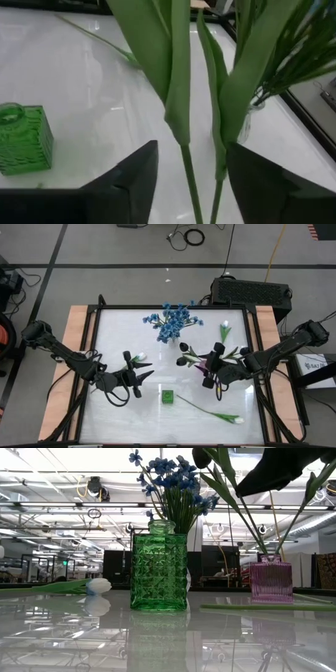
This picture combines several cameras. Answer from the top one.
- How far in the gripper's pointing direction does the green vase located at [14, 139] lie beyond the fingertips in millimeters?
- 86 mm
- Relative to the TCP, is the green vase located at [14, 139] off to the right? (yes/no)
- No
